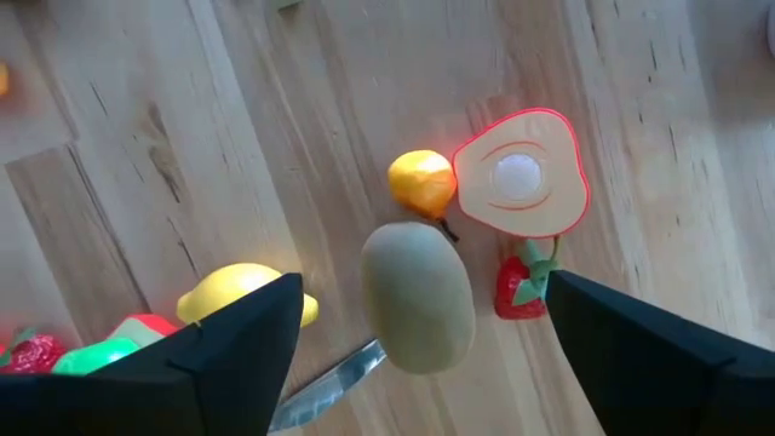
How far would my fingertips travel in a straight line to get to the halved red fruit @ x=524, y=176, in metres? ~0.086 m
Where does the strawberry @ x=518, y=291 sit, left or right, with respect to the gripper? Right
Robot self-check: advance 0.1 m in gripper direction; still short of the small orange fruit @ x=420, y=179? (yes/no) No
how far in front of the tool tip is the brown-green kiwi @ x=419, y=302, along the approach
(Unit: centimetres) ~4.3 cm
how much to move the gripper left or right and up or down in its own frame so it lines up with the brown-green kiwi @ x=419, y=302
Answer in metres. Left 0.001 m; down 0.033 m
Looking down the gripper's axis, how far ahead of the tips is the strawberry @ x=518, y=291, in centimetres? ~5.9 cm
